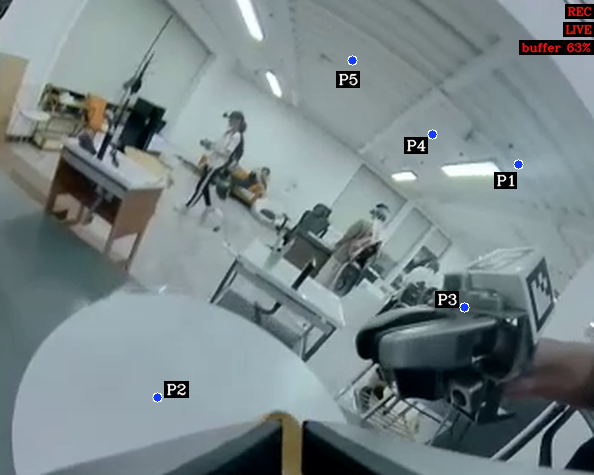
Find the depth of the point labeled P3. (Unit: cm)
The depth is 21.2 cm.
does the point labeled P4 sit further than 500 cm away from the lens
no
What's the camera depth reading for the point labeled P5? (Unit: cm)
Depth: 313.0 cm.
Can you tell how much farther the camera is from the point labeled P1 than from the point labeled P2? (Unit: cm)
Looks like 224.2 cm.
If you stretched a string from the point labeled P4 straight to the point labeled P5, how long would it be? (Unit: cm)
Roughly 144.2 cm.
